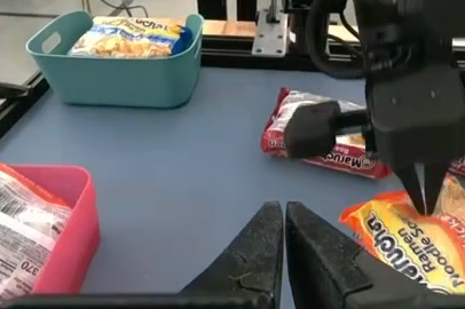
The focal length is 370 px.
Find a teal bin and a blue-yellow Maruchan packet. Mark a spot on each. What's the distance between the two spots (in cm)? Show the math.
Teal bin: pixel (89, 80), depth ≈ 44.0 cm
Blue-yellow Maruchan packet: pixel (129, 38), depth ≈ 46.5 cm
Offset in the image plane ≈ 7.0 cm
Depth offset = 46.5 - 44.0 = 2.5 cm
Straight-line distance = √(offset in the image plane² + depth offset²) = √(7.0² + 2.5²) = 7.4 cm
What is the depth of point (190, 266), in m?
0.305
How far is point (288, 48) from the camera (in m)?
0.559
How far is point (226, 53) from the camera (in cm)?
55.8
